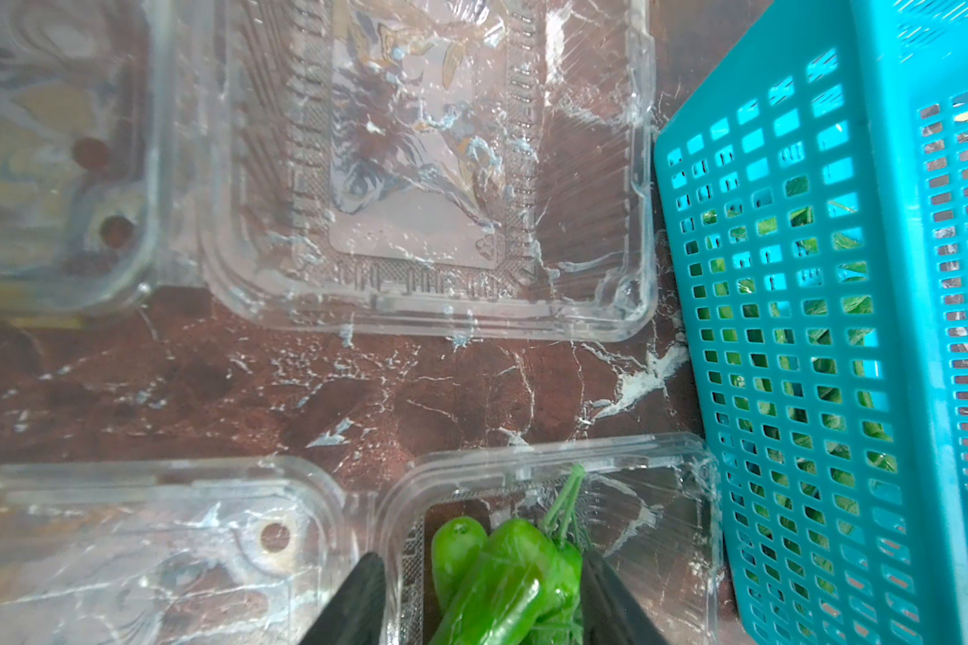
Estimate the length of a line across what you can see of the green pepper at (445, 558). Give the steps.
True size ≈ 1.6 cm
Opposite edges: (431, 550), (467, 571)
Size in the image = √((467 - 431)² + (571 - 550)²) = 42 px
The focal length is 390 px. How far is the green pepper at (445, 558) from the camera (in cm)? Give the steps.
Depth = focal length × true size / size in the image = 390 × 1.6 / 42 = 14.9 cm
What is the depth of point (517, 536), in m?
0.15
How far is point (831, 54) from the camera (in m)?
0.12
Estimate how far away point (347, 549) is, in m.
0.15
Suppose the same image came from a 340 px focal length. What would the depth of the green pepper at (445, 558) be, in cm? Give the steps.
Depth = focal length × true size / size in the image = 340 × 1.6 / 42 = 13.0 cm
